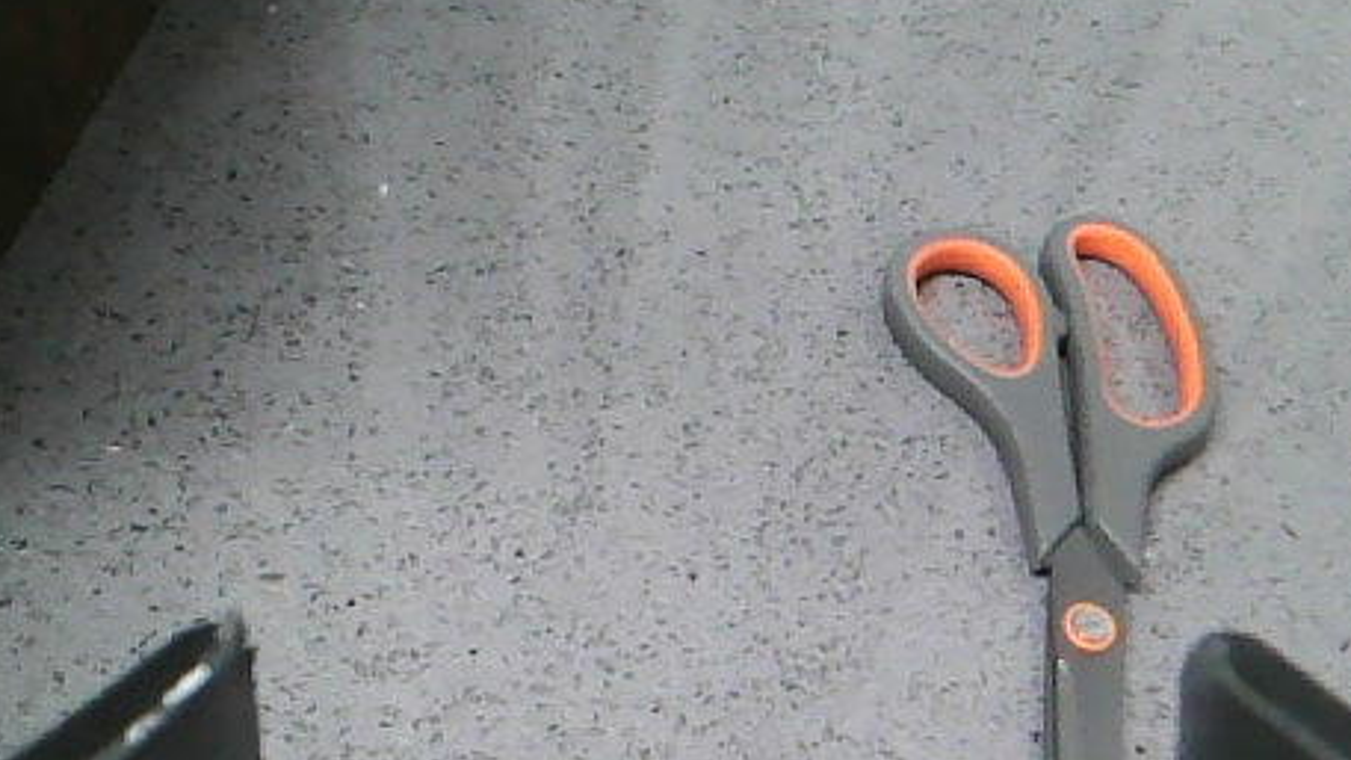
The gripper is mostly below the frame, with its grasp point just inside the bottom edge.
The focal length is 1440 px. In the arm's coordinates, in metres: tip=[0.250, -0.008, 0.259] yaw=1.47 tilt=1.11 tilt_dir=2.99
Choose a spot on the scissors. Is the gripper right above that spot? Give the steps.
Scissors: pixel (1083, 459)
Spot straight below the gripper: below the image
Error right in the image ~ 0.091 m
Error up in the image ~ 0.138 m
Image right, in the arm's axes = (cos(yaw), sin(yaw)) = (cos(1.47), sin(1.47)) = (0.101, 0.995)
Image up, in the arm's axes = (-sin(yaw), cos(yaw)) = (-0.995, 0.101)
Move = error right * image right + error up * image up = 0.091 * (0.101, 0.995) + 0.138 * (-0.995, 0.101) = (-0.128, 0.104) m
Target = tip + move = (0.250, -0.008) + (-0.128, 0.104) = (0.122, 0.096) m
Length of the move = sqrt((-0.128)**2 + 0.104**2) = 0.165 m
Lined up (within 0.02 m)? 0.165 >= 0.02, so no
